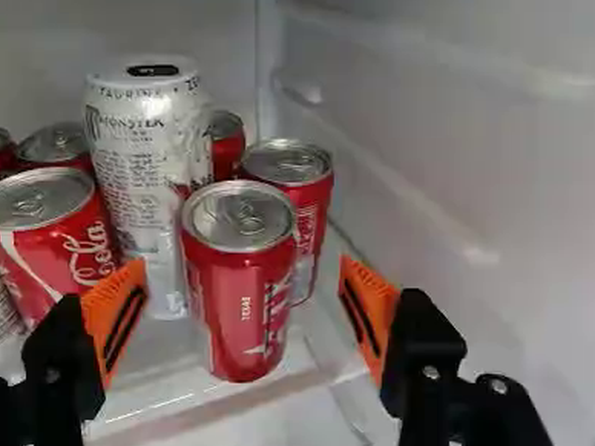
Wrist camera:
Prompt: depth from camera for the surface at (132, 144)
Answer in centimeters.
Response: approximately 16.6 cm

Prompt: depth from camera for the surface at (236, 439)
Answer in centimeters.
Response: approximately 35.3 cm

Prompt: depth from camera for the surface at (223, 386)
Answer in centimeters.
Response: approximately 21.1 cm

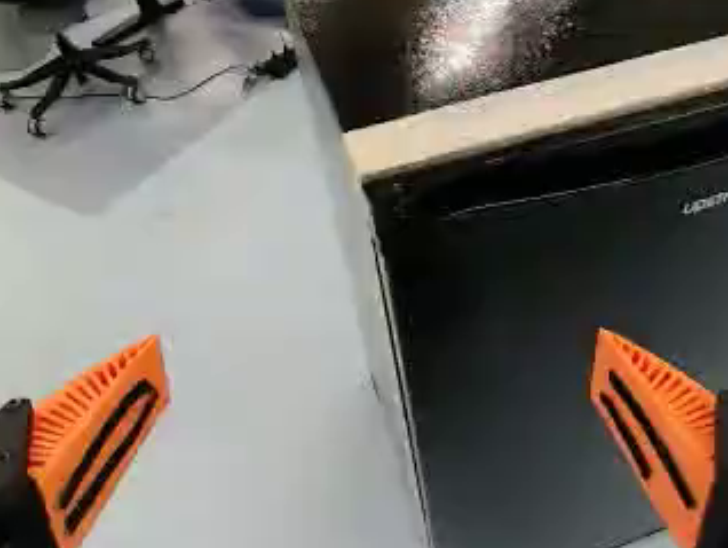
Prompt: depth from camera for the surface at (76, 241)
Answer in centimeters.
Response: approximately 158.8 cm

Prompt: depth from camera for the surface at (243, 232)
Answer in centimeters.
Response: approximately 150.2 cm

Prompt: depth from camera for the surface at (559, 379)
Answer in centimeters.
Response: approximately 45.6 cm

